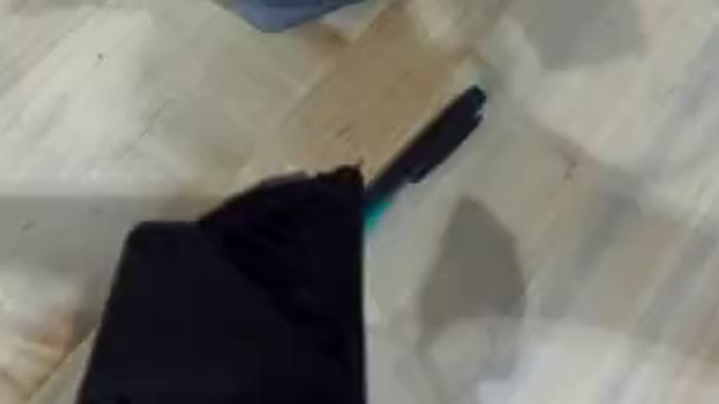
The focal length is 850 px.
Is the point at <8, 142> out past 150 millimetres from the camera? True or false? True.
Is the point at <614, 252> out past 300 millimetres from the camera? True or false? True.
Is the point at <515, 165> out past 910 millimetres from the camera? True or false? False.
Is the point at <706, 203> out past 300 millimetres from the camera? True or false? True.
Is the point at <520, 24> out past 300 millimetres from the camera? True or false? True.
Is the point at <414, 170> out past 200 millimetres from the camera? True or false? True.
